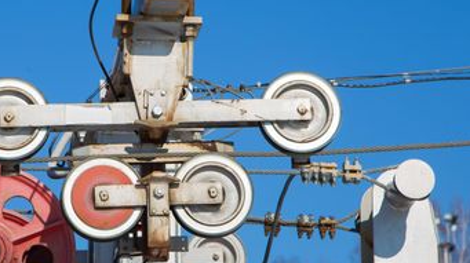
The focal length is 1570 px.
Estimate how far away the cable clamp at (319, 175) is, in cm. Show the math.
Edge pixels: (300, 173), (338, 173)
Real span ≈ 36.0 cm
Span in the image = 338 - 300 = 38 px
Depth = focal length * real span / span in the image = 1570 * 36.0 / 38 = 1487.4 cm
